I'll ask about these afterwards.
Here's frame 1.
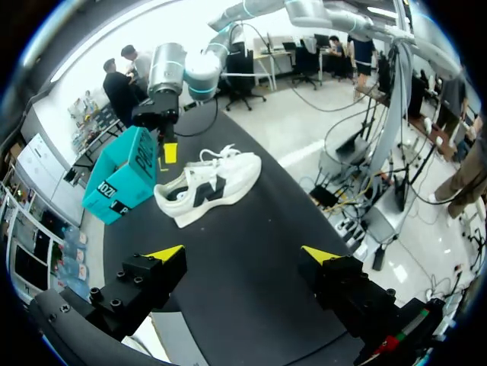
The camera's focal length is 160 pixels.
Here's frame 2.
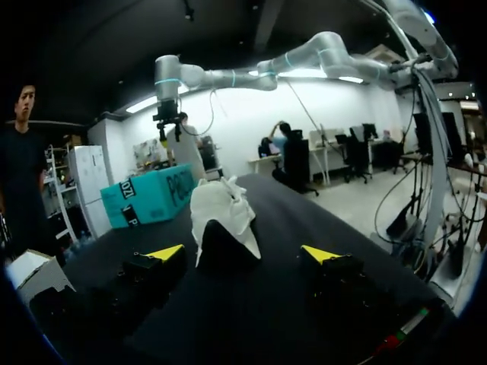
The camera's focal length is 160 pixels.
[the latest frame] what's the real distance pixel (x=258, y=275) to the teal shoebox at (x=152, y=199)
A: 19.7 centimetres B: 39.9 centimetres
B
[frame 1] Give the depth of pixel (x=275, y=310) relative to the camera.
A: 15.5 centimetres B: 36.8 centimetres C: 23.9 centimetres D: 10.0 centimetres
C
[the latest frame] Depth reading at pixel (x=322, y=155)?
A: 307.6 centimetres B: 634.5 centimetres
A
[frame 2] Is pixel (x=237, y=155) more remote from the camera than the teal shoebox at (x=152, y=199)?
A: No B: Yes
B
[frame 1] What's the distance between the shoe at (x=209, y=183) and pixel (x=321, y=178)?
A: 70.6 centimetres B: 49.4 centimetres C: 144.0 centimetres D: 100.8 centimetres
D
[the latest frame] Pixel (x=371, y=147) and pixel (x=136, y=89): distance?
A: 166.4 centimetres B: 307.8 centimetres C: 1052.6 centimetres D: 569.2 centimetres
D
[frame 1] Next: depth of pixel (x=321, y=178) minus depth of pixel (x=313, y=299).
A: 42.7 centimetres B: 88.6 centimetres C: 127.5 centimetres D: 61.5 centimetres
B
